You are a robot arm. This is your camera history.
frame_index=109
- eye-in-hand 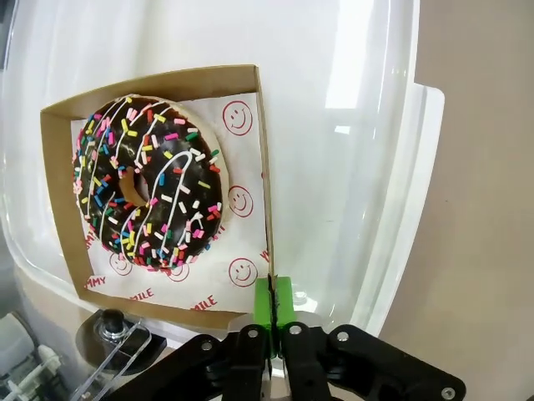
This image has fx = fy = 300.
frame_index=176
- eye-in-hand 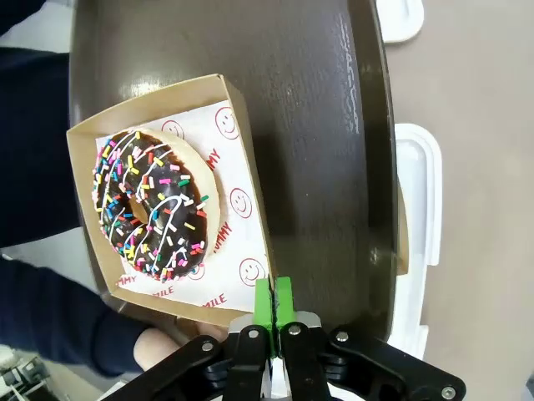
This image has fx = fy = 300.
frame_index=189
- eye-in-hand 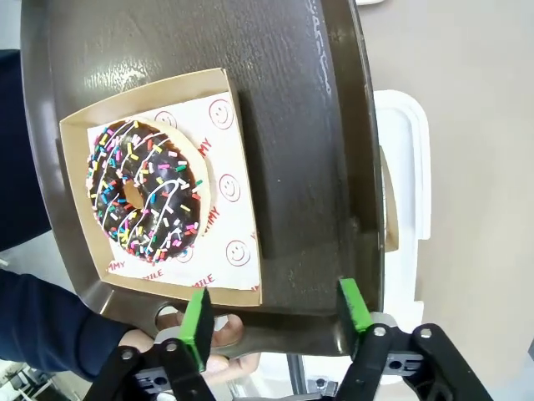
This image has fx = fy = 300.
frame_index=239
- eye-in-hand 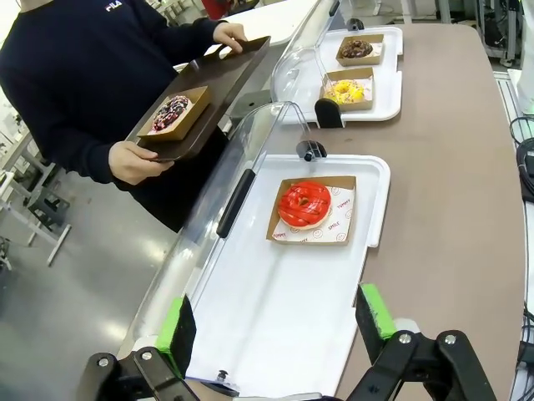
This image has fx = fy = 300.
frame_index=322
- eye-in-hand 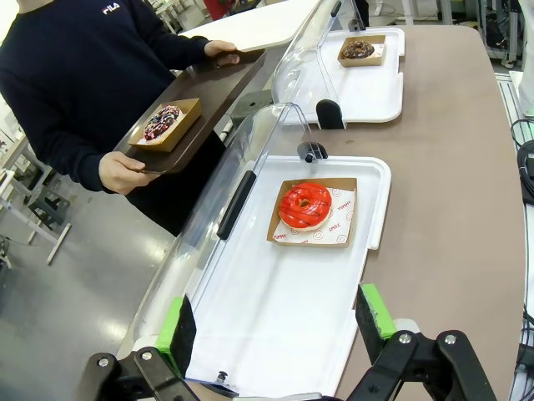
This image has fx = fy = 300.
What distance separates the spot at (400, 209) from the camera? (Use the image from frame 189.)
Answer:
About 0.349 metres.
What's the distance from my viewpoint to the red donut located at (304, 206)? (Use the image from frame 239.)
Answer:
About 0.512 metres.
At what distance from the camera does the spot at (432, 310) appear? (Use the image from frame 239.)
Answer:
About 0.368 metres.
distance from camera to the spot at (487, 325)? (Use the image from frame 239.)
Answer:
About 0.318 metres.
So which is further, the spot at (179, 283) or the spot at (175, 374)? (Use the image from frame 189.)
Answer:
The spot at (179, 283).
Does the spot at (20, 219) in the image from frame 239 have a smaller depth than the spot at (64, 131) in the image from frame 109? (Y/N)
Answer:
N.
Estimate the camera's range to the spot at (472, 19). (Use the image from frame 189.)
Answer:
About 0.256 metres.
